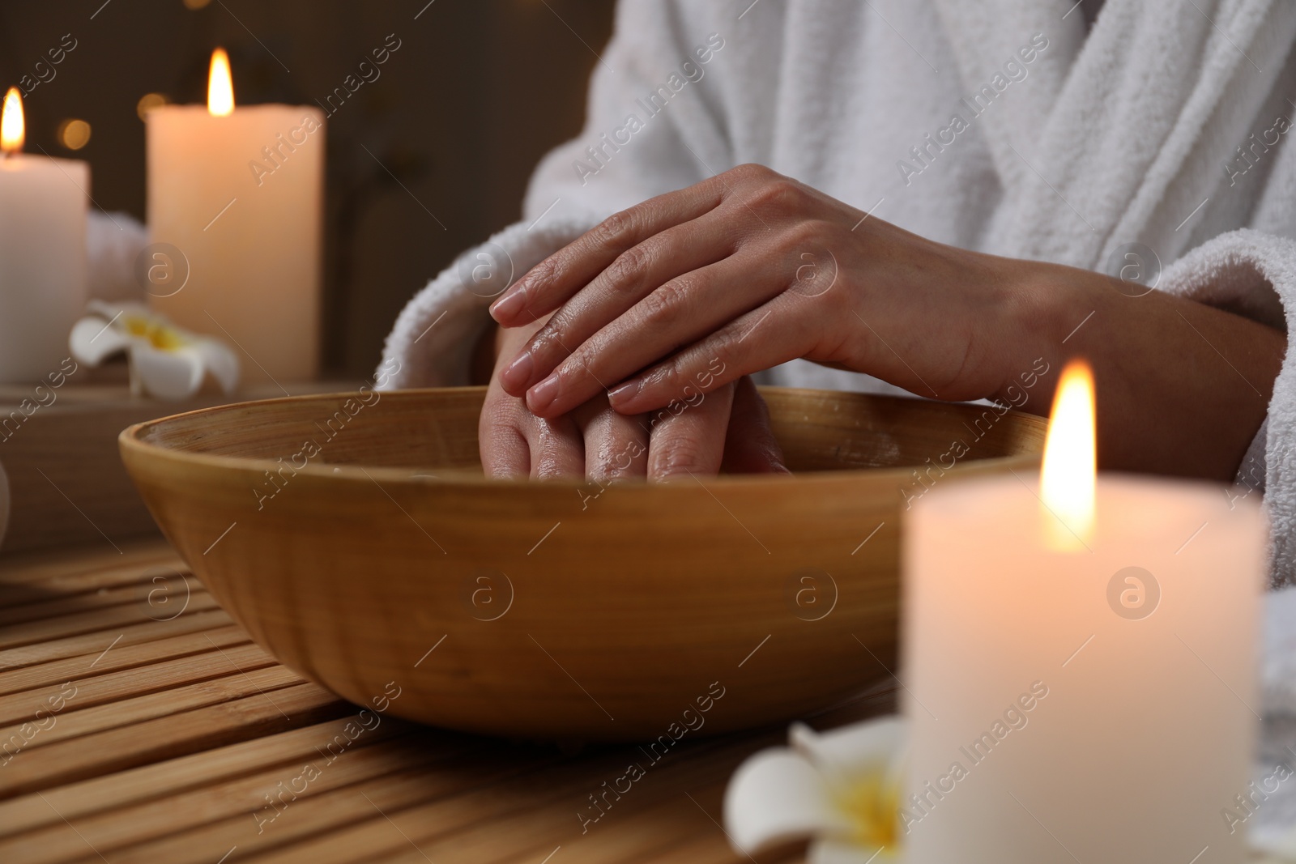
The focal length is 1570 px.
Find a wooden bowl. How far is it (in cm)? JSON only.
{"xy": [561, 556], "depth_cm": 45.8}
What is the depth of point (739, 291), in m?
0.638
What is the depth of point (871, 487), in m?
0.462
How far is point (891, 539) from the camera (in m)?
0.472
